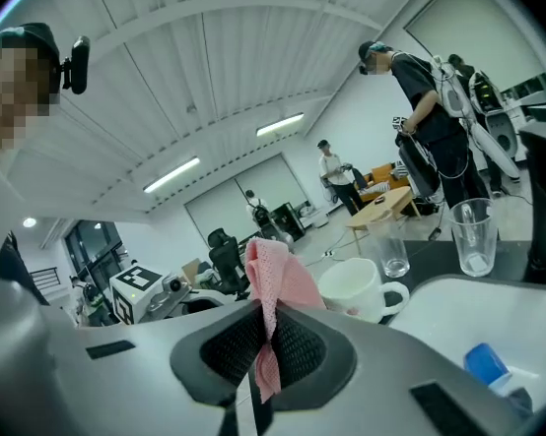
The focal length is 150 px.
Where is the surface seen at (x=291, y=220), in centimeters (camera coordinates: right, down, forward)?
(50.6, 8.1, 409.2)

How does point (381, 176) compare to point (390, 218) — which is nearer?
point (390, 218)

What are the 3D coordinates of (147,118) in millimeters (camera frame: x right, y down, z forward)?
(-1616, -1324, 1366)

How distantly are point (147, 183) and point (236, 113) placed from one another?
226.4 centimetres

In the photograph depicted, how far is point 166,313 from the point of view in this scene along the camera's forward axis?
5.73 inches

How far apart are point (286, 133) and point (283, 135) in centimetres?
11.4

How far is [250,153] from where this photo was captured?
4.286 m

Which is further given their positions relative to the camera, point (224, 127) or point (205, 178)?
point (205, 178)

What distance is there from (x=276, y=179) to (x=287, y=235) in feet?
6.263

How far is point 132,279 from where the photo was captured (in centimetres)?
14.9

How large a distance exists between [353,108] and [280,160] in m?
2.530

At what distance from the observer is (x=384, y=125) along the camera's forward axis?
96.48 inches

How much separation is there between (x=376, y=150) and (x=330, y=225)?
2149 mm

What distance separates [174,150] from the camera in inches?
84.74

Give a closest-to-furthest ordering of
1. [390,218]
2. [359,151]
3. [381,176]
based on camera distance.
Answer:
[390,218], [381,176], [359,151]

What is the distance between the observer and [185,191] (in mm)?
3911

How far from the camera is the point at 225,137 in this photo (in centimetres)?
287.0

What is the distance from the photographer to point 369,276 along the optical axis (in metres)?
0.212

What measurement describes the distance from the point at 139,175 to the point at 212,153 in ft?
5.418

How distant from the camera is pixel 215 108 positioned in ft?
6.512

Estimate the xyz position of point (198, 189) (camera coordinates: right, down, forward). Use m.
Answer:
(-2.151, -0.845, 3.997)

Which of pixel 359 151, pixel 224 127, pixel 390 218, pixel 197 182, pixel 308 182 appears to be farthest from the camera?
pixel 308 182

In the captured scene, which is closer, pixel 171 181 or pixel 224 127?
pixel 224 127
